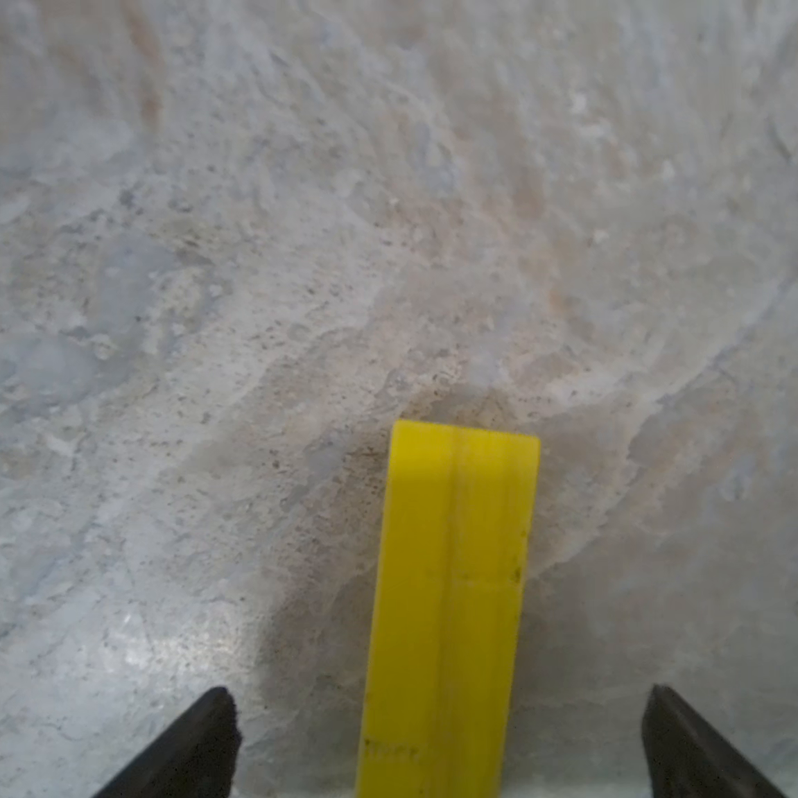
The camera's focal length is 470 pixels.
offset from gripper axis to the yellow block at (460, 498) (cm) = right by 0.4, up by 4.2
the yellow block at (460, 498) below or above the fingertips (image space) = above
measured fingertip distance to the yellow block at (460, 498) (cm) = 4.3
